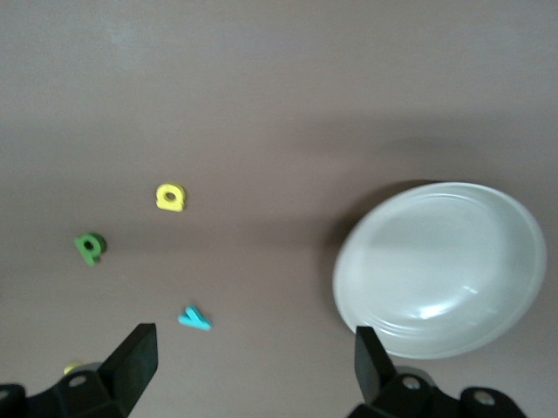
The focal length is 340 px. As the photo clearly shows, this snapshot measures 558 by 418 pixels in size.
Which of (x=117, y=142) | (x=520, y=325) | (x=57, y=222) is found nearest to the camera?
(x=117, y=142)

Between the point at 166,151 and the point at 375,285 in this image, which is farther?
the point at 375,285

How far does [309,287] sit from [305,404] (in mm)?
177

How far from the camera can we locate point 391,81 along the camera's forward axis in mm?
286

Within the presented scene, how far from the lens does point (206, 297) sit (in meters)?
0.370

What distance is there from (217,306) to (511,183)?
32.3cm

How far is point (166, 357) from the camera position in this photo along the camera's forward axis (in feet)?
1.322

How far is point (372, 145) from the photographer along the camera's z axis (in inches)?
12.06

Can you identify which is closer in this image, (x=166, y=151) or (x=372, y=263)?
(x=166, y=151)

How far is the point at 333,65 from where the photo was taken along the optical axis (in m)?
0.282

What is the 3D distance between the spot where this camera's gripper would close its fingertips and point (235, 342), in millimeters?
251

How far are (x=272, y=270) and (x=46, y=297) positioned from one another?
0.840ft

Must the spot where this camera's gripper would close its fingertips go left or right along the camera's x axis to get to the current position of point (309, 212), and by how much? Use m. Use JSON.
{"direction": "right", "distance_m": 0.038}

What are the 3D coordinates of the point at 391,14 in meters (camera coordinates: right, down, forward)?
(0.088, -0.157, 0.268)

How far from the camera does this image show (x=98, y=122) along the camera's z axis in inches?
11.92

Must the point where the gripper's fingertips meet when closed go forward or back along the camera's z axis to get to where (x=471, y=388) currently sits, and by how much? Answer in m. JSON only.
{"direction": "back", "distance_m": 0.062}

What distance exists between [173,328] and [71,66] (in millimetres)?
284

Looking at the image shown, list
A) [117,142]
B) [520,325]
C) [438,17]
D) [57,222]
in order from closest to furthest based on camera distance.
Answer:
[438,17]
[117,142]
[57,222]
[520,325]

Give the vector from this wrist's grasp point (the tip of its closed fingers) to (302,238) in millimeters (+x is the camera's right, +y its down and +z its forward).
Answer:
(33, -32, 177)

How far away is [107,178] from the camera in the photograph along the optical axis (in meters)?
0.322

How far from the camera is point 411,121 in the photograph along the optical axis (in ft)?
0.976

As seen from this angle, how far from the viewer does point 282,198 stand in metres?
0.326

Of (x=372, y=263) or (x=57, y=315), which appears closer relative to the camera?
(x=372, y=263)

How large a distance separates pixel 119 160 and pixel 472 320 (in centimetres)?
39.9

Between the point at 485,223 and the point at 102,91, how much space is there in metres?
0.373

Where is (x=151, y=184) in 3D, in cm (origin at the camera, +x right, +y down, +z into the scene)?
(-12.5, -2.5, 32.4)

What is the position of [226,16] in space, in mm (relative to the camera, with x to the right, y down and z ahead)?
(-44, -157, 270)
